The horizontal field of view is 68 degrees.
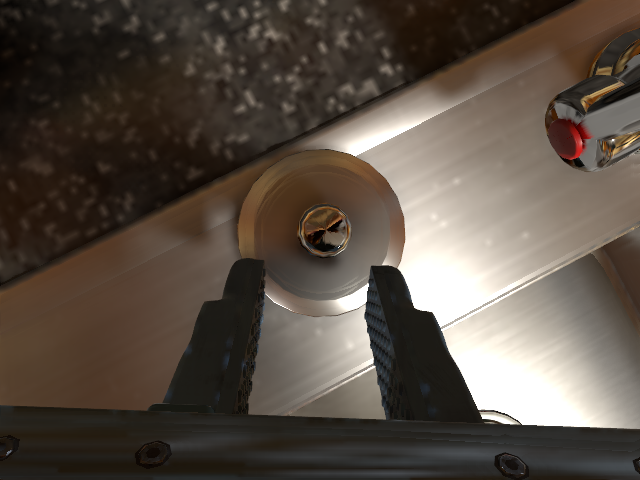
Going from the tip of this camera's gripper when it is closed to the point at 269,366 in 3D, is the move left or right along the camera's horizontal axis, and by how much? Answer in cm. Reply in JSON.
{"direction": "left", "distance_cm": 1.9}

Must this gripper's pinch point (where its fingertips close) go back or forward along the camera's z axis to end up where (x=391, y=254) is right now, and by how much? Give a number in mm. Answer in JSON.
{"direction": "forward", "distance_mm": 28}

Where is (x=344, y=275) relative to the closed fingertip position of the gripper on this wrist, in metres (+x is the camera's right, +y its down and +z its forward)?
(0.011, -0.002, 0.025)

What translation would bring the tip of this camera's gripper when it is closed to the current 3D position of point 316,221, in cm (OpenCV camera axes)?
(0.0, -2.3, 0.6)

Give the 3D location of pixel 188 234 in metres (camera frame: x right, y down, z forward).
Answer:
(-0.053, -0.002, 0.193)

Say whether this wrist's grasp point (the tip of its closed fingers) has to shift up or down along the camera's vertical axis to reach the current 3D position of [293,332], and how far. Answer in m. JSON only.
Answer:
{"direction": "down", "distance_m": 0.021}

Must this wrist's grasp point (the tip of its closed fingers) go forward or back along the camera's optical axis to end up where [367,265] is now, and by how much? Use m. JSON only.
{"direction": "forward", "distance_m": 0.026}

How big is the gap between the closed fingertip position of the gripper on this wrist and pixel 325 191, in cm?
4.4

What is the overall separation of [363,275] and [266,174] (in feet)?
0.183

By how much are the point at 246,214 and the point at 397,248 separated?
0.203 ft

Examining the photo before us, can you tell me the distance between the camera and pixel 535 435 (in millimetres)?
74

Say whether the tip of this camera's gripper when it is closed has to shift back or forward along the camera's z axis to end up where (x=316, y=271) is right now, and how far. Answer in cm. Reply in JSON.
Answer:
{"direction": "forward", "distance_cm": 2.4}

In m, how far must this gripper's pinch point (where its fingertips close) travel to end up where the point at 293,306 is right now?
0.029

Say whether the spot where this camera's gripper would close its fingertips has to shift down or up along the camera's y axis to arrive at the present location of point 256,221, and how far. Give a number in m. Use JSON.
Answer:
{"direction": "up", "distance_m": 0.024}

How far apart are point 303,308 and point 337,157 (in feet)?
0.203

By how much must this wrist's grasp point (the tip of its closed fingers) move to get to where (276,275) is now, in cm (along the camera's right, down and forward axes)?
(-1.6, -0.2, 2.4)

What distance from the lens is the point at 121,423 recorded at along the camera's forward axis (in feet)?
0.232

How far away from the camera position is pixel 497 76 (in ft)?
0.661

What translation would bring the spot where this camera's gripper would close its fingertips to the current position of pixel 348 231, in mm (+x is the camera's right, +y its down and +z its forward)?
(12, -19, 7)

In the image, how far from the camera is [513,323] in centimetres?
37.3
